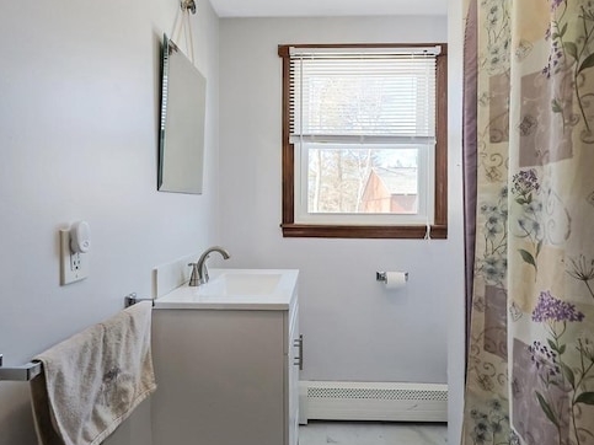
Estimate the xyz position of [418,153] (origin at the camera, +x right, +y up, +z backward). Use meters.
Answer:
(0.72, 0.41, -2.11)

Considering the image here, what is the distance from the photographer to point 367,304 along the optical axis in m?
2.13

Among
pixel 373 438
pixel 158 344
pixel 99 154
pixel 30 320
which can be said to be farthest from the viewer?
pixel 373 438

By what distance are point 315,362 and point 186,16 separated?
1.92 m

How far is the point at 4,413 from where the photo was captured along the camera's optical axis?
27.3 inches

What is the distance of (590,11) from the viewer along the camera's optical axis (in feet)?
1.66

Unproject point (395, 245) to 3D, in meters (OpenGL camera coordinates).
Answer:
(0.58, -0.13, -2.11)

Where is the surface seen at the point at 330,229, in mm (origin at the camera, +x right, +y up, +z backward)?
(199, -40, -2128)

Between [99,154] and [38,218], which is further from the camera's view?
[99,154]

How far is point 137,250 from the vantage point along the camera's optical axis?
119 cm

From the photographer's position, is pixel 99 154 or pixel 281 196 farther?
pixel 281 196

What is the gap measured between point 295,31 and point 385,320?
70.3 inches

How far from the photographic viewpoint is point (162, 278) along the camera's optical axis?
1338 millimetres

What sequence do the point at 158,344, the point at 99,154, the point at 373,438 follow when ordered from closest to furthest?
the point at 99,154 → the point at 158,344 → the point at 373,438

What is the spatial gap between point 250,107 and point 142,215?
3.85 ft

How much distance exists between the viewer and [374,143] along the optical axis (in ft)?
6.94

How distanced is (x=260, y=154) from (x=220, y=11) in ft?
2.71

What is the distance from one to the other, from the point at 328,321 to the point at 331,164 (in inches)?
37.0

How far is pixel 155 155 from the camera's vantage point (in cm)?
132

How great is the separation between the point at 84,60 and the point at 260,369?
3.32 ft

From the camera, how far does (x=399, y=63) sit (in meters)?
2.09

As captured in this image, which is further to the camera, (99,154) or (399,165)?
(399,165)

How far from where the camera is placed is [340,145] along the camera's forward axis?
2.13 metres
